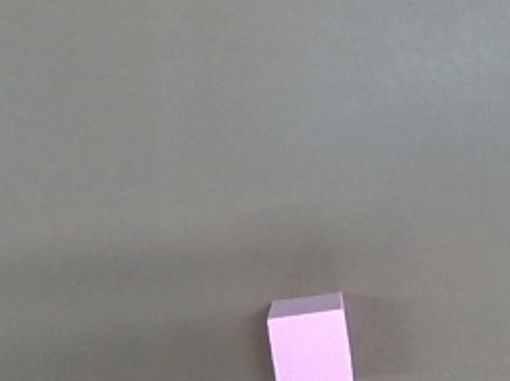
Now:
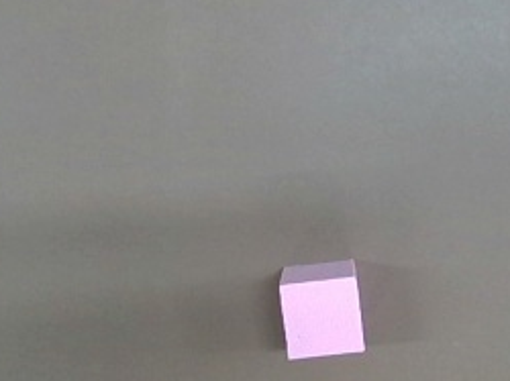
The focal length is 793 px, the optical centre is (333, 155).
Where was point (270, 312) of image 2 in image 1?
[258, 347]
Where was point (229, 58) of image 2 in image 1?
[215, 95]
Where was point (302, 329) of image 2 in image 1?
[291, 362]
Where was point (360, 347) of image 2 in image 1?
[348, 379]
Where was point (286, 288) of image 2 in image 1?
[274, 322]
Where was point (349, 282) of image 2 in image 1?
[337, 314]
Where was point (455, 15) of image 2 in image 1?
[436, 49]
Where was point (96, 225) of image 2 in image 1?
[86, 262]
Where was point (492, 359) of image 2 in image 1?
out of view
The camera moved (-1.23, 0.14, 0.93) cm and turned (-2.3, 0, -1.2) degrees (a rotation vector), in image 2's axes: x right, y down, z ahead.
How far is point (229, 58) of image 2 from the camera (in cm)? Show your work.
Match in image 1: (215, 95)
Lens distortion: small
Without the rotation = (215, 95) rotated by (2.3, 0, 1.2) degrees = (216, 60)
Parallax in x = 216 − 229 = -13 px
Pixels from centre = 216 − 333 = -117 px
Depth = (focal length × move right − pixels from centre × move ahead) / parallax = (793 × (-1.23) − (-117) × 0.93) / (-13) = (-975.39 − (-108.81)) / (-13) = -866.58 / (-13) = 66.7 cm
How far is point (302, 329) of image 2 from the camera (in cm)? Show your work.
Match in image 1: (291, 362)
Lens distortion: small
Without the rotation = (291, 362) rotated by (2.3, 0, 1.2) degrees = (287, 327)
Parallax in x = 287 − 302 = -15 px
Pixels from centre = 287 − 333 = -46 px
Depth = (focal length × move right − pixels from centre × move ahead) / parallax = (793 × (-1.23) − (-46) × 0.93) / (-15) = (-975.39 − (-42.78)) / (-15) = -932.61 / (-15) = 62.2 cm
